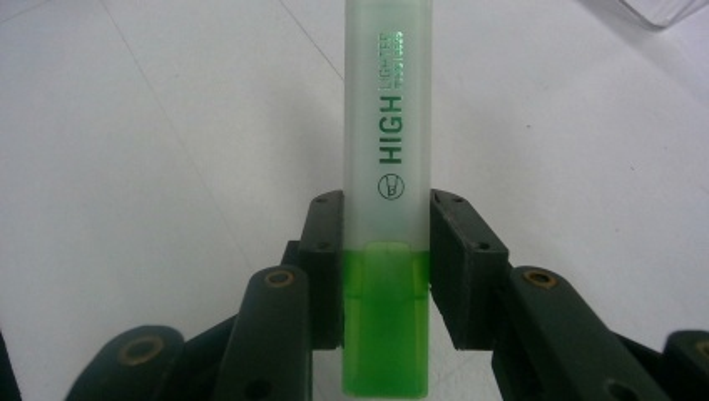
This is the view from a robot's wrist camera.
How far from the camera would you say the point at <265, 278> is? (in millimetres) Answer in a sentence.
=> The depth of the point at <265, 278> is 70 millimetres.
From where this photo was taken, how far away is the green highlighter at <387, 151>? (in millimetres) Answer in a sentence.
=> From the viewpoint of this photo, the green highlighter at <387, 151> is 83 millimetres away.
what is distance between the green highlighter at <387, 151> and the point at <479, 19>
(in millimetres) Answer in a sentence.
=> The distance separating the green highlighter at <387, 151> and the point at <479, 19> is roughly 170 millimetres.
Judging by depth only, is the point at <587, 176> nearer to the viewer than the point at <437, 239>?
=> No
what is distance between the point at <265, 278> and the point at <437, 239>
(in millimetres) Answer in a sentence.
=> distance from the point at <265, 278> to the point at <437, 239> is roughly 42 millimetres
What's the camera's distance to the point at <208, 20>? (in millimetres) Answer in a sentence.
=> The photo places the point at <208, 20> at a depth of 215 millimetres.
Say which is more distant from the camera: the point at <467, 306> or the point at <479, 19>. Answer in a sentence.
=> Comparing the point at <467, 306> with the point at <479, 19>, the object at greater depth is the point at <479, 19>.
